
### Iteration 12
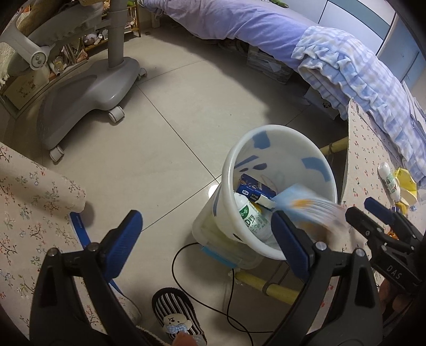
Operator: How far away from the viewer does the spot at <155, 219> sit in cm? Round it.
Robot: That's 44 cm.

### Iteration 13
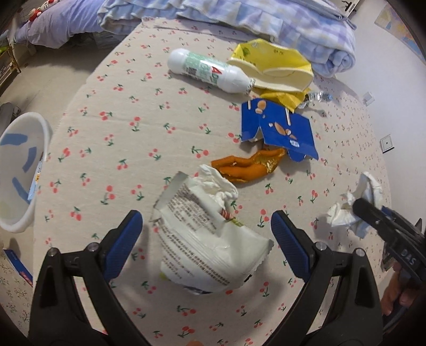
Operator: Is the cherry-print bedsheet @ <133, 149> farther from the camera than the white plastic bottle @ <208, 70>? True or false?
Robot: false
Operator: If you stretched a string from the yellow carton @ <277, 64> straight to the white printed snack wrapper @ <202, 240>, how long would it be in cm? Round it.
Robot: roughly 24 cm
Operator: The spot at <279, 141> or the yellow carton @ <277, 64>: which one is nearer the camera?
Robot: The nearer one is the spot at <279, 141>.
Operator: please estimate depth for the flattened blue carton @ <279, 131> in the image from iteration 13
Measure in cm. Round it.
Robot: Somewhere near 17 cm.
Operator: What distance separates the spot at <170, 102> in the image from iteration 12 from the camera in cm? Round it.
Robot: Maybe 63 cm.
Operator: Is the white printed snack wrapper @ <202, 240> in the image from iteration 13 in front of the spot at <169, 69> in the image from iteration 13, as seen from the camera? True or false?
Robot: true
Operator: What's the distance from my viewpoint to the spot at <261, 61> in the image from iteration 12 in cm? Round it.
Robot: It's about 73 cm away.
